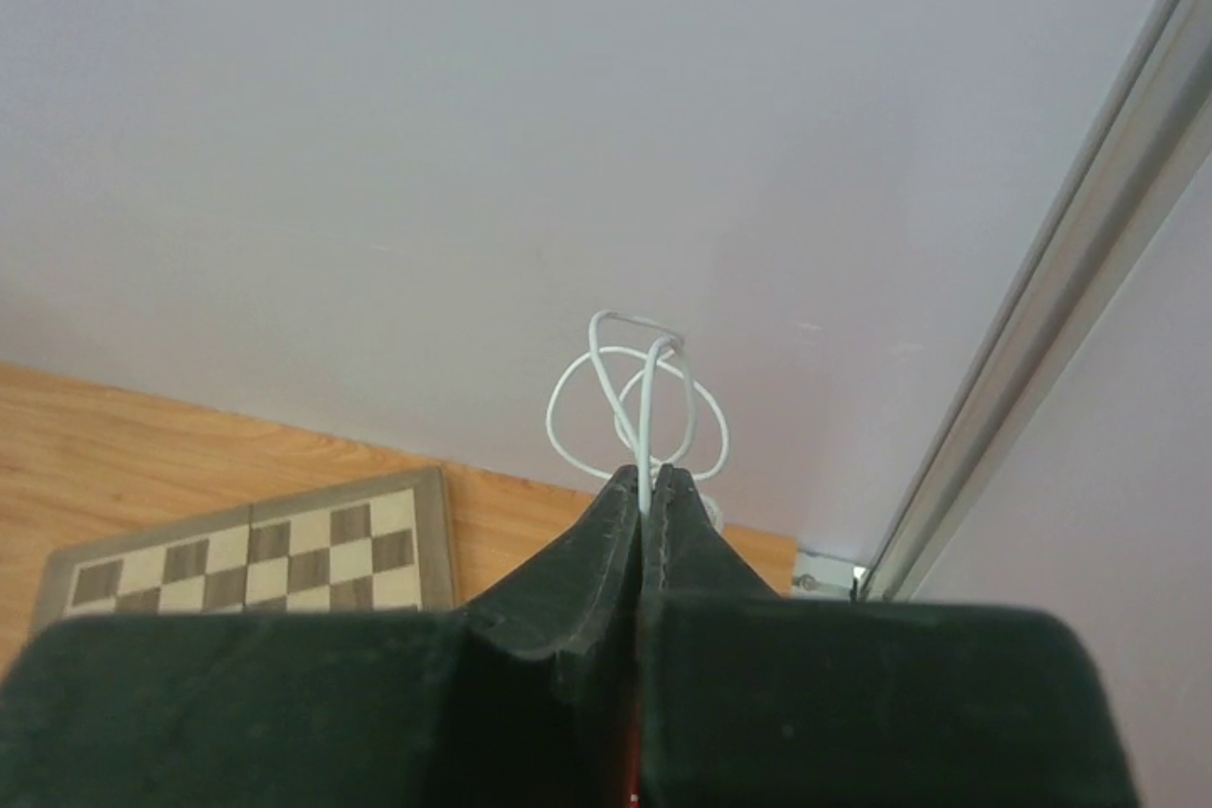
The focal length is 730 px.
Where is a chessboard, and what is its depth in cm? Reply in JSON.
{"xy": [335, 547], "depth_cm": 53.5}
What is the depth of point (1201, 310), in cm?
22.7
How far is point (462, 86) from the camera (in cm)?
32.4
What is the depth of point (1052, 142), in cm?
27.9
